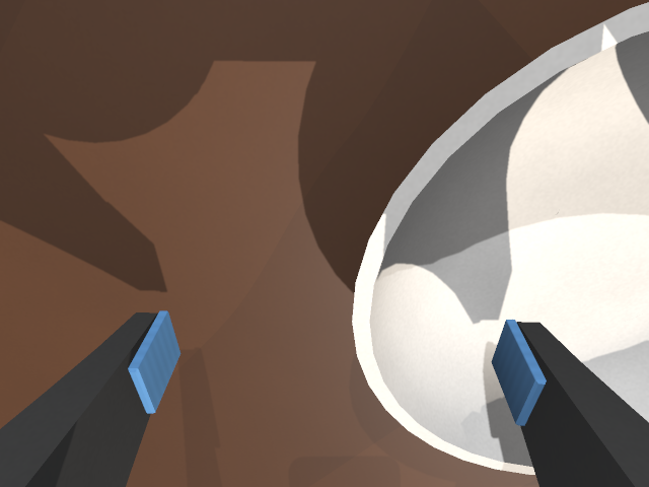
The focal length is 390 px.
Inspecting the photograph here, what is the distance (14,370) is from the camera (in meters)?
0.11

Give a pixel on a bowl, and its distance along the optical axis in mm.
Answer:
(517,246), 81 mm

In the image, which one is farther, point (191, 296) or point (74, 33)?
point (191, 296)

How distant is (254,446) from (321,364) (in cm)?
4.5

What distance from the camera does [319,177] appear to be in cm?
7.9

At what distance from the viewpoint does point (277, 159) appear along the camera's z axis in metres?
0.08

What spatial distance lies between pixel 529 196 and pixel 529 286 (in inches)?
0.87

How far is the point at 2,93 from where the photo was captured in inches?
2.87

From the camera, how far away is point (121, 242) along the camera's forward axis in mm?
89

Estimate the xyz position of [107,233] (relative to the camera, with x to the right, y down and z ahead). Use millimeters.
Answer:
(-48, -2, 88)

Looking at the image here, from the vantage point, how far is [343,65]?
68 millimetres

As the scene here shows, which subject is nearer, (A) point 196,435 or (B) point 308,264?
(B) point 308,264

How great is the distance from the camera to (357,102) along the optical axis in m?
0.07

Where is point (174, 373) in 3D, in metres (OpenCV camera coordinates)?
(-0.042, 0.037, 0.111)

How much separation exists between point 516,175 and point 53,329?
4.58 inches

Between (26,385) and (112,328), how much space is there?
0.04 meters

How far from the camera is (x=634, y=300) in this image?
0.09 metres
